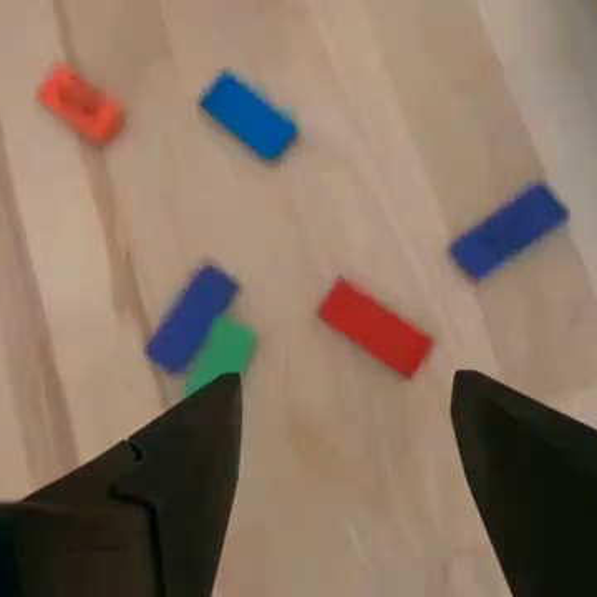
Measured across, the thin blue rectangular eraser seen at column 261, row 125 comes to 0.020m.
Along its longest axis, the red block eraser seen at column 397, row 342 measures 0.048m.
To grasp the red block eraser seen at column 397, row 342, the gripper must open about 0.019m.
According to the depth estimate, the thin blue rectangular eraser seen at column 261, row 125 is 0.243m from the camera.
